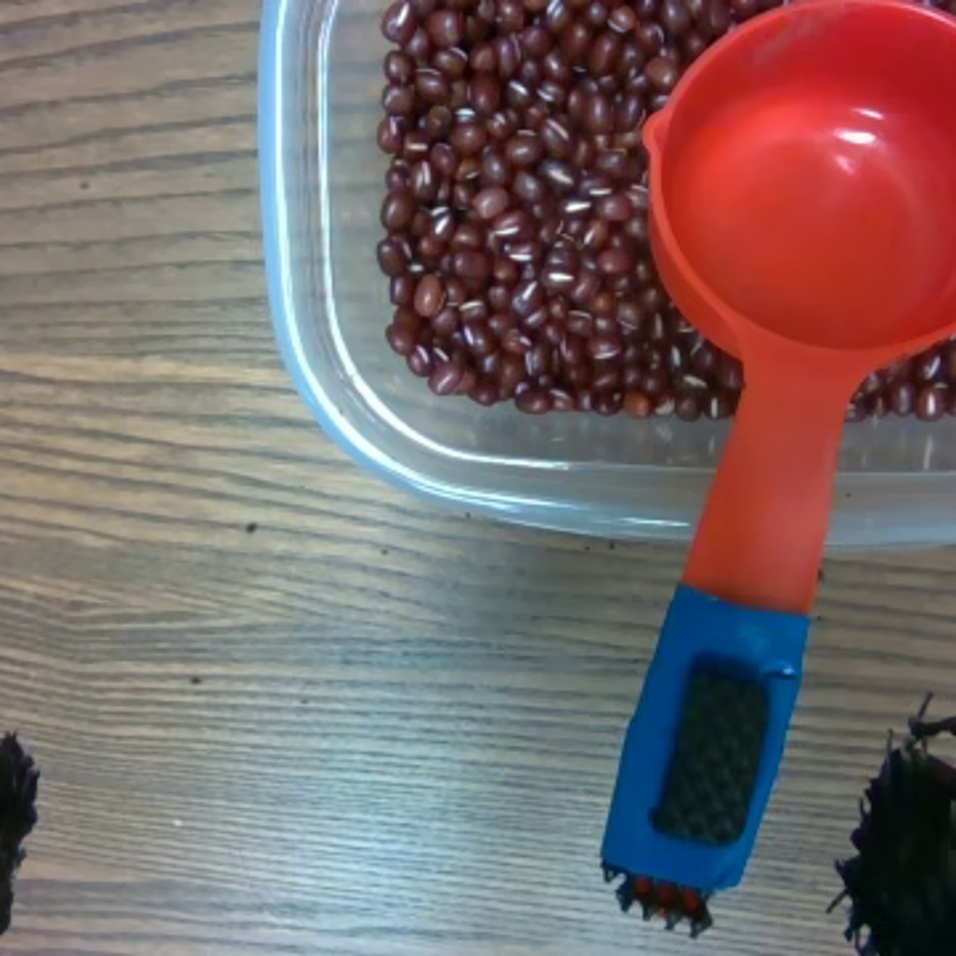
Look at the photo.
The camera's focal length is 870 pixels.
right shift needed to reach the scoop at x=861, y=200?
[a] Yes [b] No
[a] Yes
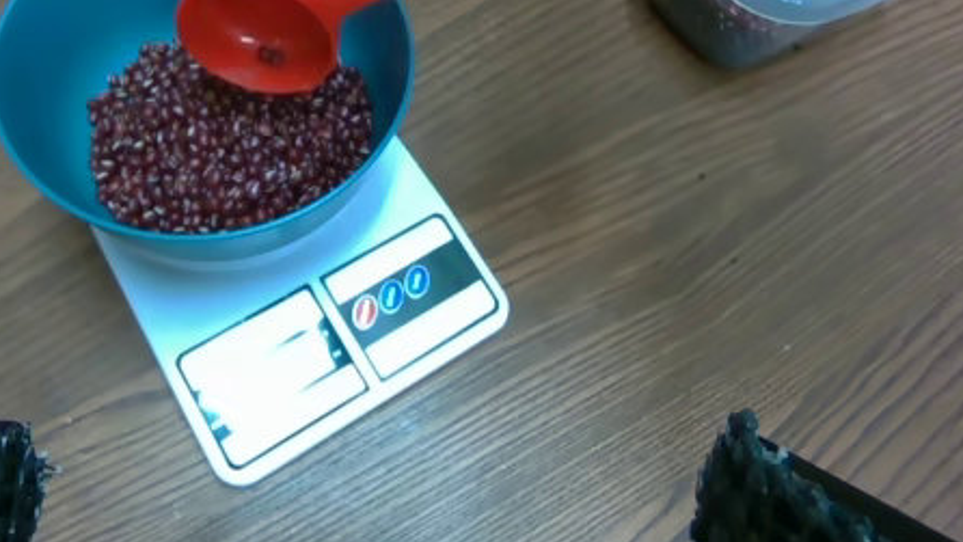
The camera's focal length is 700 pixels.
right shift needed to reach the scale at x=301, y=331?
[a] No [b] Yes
[a] No
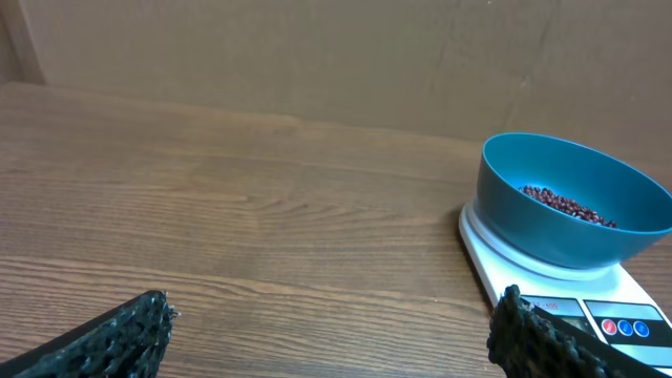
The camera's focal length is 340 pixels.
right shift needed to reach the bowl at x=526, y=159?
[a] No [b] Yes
[b] Yes
